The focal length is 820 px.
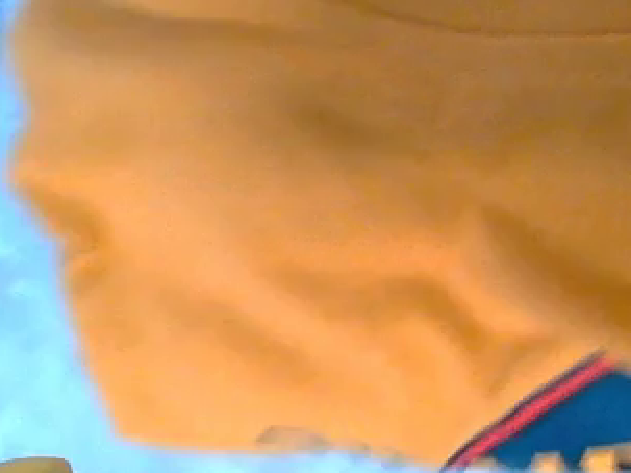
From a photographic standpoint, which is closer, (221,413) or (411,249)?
(411,249)

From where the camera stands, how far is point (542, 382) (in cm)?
14.4

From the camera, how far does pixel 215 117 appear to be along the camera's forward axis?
154 millimetres

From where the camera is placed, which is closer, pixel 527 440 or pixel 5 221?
pixel 527 440

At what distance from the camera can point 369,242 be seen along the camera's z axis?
151 millimetres

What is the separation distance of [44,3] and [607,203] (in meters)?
0.126

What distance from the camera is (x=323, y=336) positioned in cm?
16.3

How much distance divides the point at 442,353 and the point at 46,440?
156mm

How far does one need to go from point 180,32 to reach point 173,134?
0.063ft

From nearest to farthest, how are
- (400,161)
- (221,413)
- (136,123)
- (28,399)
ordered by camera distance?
1. (400,161)
2. (136,123)
3. (221,413)
4. (28,399)

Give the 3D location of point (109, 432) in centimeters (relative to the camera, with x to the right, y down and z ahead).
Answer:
(-5.9, 5.7, 24.7)

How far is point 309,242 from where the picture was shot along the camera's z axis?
0.510 ft

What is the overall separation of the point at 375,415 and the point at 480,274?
40 mm

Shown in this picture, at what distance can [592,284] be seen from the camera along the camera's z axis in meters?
0.132

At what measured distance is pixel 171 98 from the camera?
0.157 meters

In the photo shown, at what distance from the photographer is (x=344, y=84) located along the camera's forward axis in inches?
5.66

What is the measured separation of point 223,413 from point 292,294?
3.9 centimetres

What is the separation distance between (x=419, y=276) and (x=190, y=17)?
6.5 centimetres

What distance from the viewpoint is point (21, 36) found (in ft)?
0.595

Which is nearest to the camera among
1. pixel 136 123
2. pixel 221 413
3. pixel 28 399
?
pixel 136 123

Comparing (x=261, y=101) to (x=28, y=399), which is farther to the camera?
(x=28, y=399)

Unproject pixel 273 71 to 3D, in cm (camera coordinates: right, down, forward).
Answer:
(-0.7, -3.0, 14.9)

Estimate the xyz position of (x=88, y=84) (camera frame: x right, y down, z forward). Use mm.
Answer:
(-45, -30, 167)
